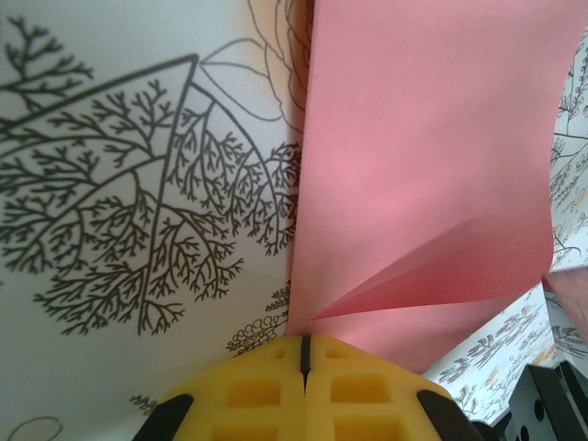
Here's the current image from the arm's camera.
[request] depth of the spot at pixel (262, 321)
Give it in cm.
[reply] ~8.2 cm
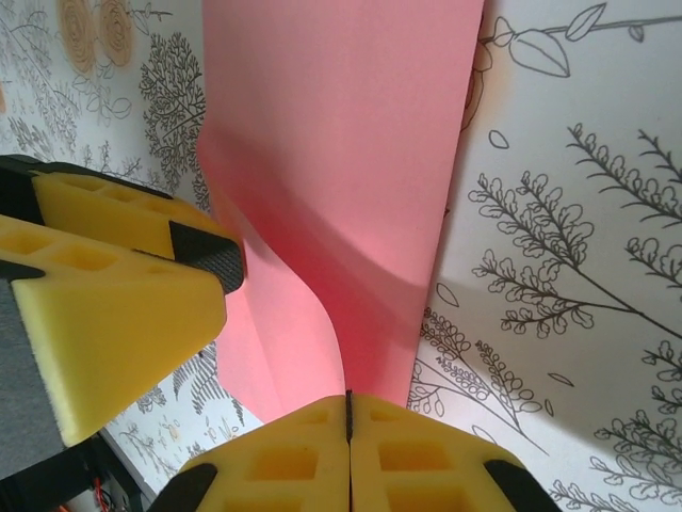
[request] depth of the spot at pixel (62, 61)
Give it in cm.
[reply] ~21.1 cm
